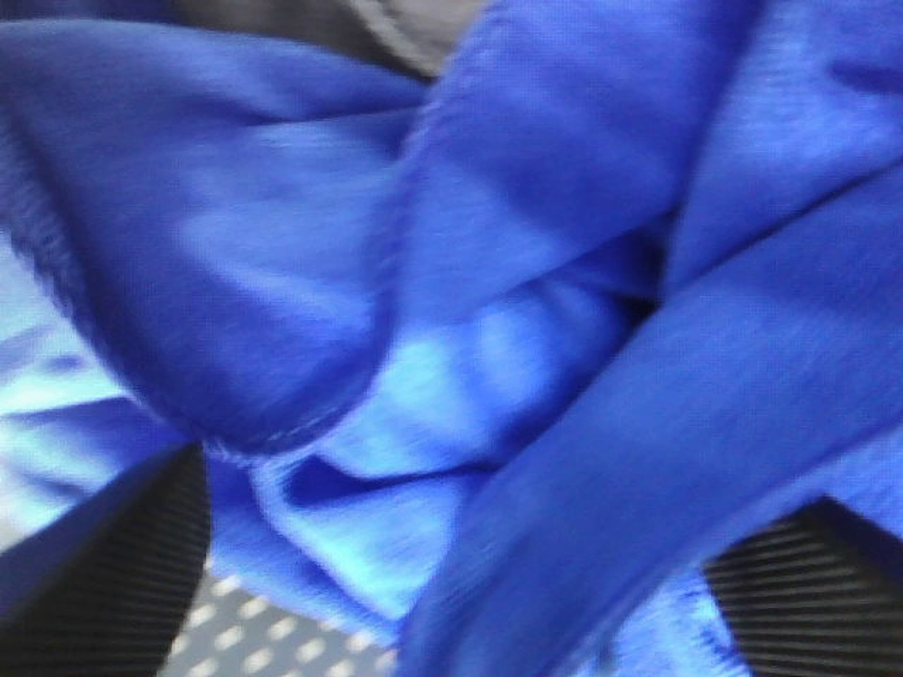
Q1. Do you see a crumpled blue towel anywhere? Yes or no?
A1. yes

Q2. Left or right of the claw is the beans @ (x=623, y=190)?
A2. not in the image

